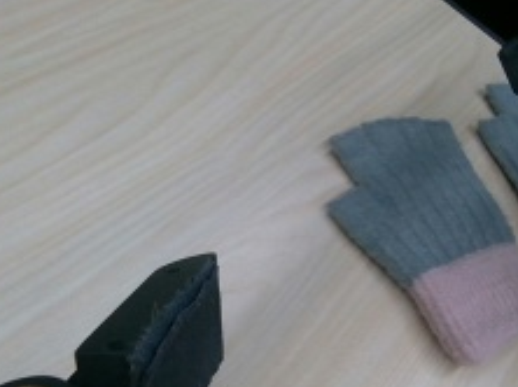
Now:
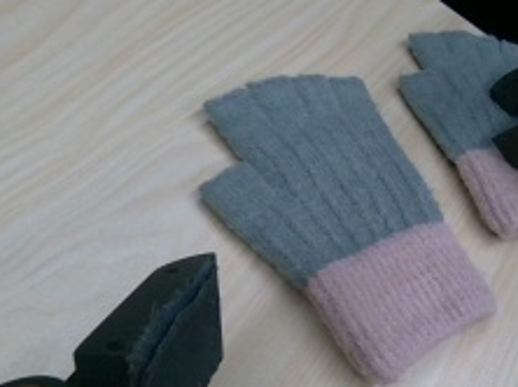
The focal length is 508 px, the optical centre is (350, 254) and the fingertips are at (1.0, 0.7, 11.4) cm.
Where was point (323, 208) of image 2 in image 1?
[422, 226]
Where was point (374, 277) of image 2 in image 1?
[463, 283]
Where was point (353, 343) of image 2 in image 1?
[448, 332]
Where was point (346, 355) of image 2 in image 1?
[440, 341]
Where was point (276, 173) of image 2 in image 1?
[385, 196]
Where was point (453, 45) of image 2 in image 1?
out of view
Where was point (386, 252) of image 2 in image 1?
[471, 264]
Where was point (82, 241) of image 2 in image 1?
[243, 240]
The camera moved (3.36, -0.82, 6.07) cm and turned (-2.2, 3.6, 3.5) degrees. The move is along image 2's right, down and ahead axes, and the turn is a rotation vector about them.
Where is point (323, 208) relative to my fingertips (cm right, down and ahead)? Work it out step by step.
In image 1: (422, 226)
Lens distortion: small
Without the rotation = (422, 226) rotated by (2.2, -3.6, -3.5) degrees = (387, 203)
Shift in x = 387 - 323 = 64 px
Pixels from centre = 387 - 350 = 37 px
Depth = (focal length · move right - pixels from centre · move ahead) / shift = (508 · 3.36 - 37 · 6.07) / 64 = (1706.88 - 224.59) / 64 = 1482.29 / 64 = 23.2 cm
Right of the camera = (x - centre x) · depth / focal length = (323 - 350) · 23.2 / 508 = -1.2 cm
Down from the camera = (y - centre y) · depth / focal length = (208 - 254) · 23.2 / 508 = -2.1 cm
Offset = (right, down, depth) - fingertips = (-1.2, -2.1, 23.2) - (1.0, 0.7, 11.4) = (-2.2, -2.8, 11.8) cm
Would closing now pinch that exact spot? no
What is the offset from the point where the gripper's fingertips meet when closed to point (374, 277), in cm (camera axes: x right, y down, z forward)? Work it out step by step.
In image 1: (463, 283)
Lens distortion: small
Without the rotation = (463, 283) rotated by (2.2, -3.6, -3.5) degrees = (431, 257)
Shift in x = 431 - 374 = 57 px
Pixels from centre = 431 - 350 = 81 px
Depth = (focal length · move right - pixels from centre · move ahead) / shift = (508 · 3.36 - 81 · 6.07) / 57 = (1706.88 - 491.67) / 57 = 1215.21 / 57 = 21.3 cm
Right of the camera = (x - centre x) · depth / focal length = (374 - 350) · 21.3 / 508 = 1.0 cm
Down from the camera = (y - centre y) · depth / focal length = (277 - 254) · 21.3 / 508 = 1.0 cm
Offset = (right, down, depth) - fingertips = (1.0, 1.0, 21.3) - (1.0, 0.7, 11.4) = (0.0, 0.3, 9.9) cm
Would closing now pinch that exact spot? no
